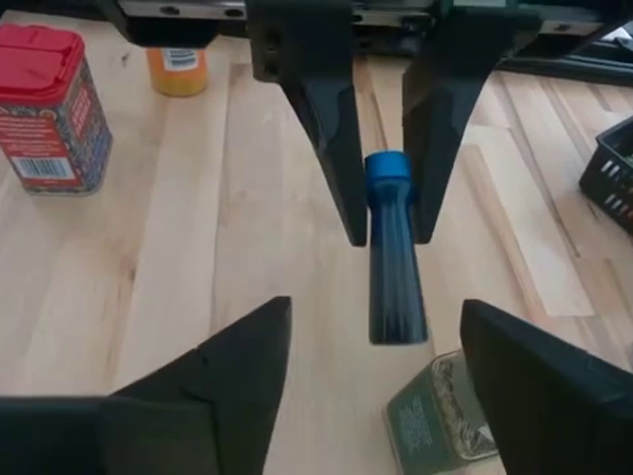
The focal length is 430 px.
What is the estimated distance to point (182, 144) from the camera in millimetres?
338

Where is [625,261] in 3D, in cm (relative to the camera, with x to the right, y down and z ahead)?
(25.6, 2.0, 33.5)

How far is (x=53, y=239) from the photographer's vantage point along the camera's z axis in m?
0.275

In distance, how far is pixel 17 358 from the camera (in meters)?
0.233

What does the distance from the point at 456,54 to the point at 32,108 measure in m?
0.224

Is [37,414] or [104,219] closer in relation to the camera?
[37,414]

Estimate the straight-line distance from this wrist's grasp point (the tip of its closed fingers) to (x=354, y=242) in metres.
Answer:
0.042

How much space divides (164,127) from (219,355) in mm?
309

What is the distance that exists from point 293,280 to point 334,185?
147mm

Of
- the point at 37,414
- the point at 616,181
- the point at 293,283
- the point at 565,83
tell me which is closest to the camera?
the point at 37,414

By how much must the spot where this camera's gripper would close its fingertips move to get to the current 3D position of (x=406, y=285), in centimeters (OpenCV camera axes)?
(1.1, -0.4, 2.8)

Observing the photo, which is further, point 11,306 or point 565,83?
point 565,83

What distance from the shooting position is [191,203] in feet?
1.004

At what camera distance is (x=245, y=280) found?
0.277 m

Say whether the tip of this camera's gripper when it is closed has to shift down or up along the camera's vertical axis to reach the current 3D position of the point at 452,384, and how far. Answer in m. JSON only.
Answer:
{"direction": "down", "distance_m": 0.041}

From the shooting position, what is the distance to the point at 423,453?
19.2cm

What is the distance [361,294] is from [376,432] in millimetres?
85

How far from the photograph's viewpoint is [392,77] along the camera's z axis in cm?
43.4

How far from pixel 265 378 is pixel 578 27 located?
16.3cm

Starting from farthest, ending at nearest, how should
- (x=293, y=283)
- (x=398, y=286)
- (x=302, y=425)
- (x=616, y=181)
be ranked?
(x=616, y=181), (x=293, y=283), (x=302, y=425), (x=398, y=286)

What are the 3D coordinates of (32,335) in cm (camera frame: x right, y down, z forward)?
(-15.3, 5.3, 24.0)

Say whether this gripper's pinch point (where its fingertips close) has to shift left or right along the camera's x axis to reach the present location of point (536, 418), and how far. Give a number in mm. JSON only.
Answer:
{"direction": "right", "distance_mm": 19}

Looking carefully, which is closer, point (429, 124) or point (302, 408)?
point (429, 124)

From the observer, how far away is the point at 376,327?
0.447 ft

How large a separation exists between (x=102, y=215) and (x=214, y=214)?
0.233 feet

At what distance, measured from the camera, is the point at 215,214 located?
0.304 m

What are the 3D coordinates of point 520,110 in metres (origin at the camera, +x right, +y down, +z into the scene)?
(0.216, -0.135, 0.438)
